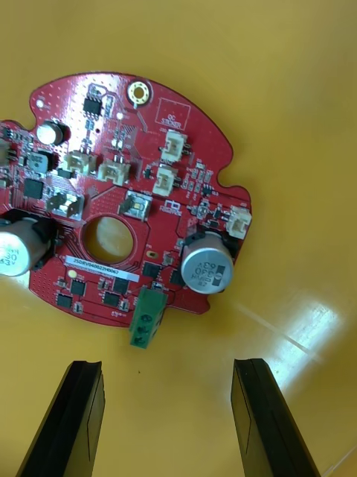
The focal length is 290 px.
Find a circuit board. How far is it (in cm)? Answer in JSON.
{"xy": [155, 161], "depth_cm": 9.4}
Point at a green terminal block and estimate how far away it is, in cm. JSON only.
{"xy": [149, 310], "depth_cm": 9.9}
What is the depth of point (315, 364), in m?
0.12
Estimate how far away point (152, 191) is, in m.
0.09
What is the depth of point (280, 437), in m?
0.07
